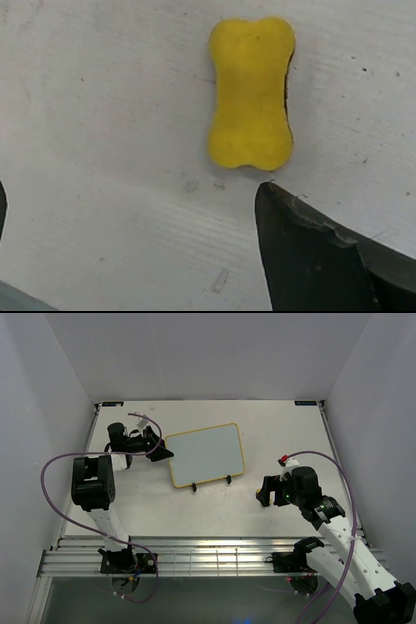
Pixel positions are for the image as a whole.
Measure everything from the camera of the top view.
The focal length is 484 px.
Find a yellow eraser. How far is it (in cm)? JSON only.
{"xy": [250, 94], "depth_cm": 22.9}
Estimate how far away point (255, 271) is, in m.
0.251
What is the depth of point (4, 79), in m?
0.288
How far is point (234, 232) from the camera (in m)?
0.253
